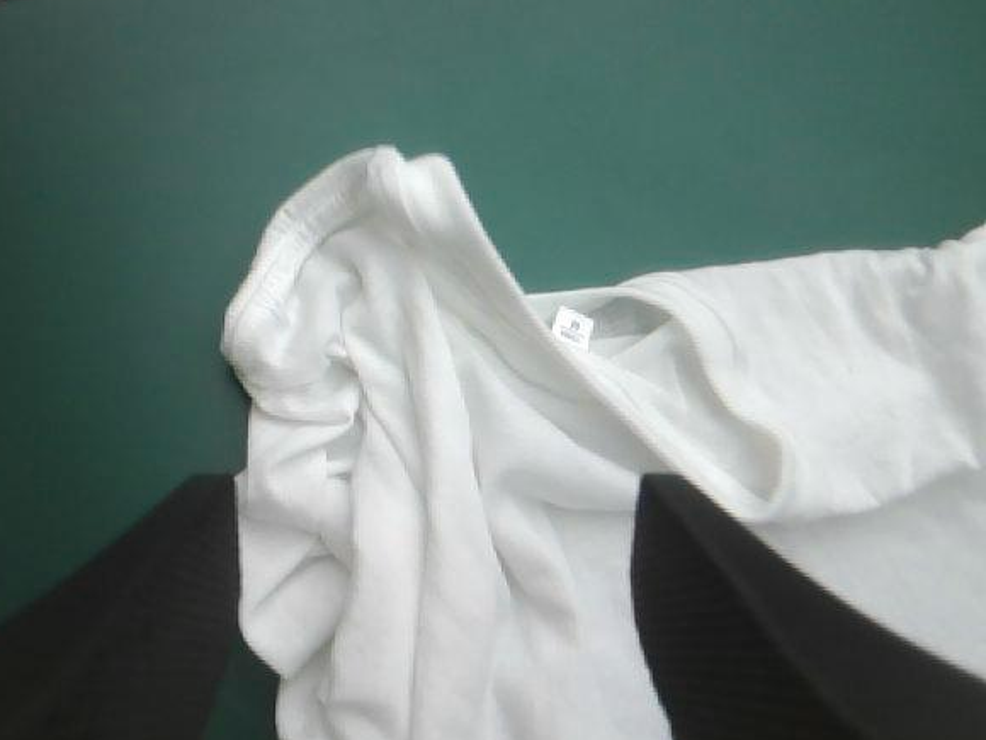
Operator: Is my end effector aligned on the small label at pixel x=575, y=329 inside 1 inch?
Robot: No.
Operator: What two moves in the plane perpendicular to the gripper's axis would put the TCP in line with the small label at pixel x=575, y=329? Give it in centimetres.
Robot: 5.4 centimetres to the right, 4.9 centimetres down.
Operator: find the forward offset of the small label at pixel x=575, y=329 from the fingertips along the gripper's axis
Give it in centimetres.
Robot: 20.0 centimetres.
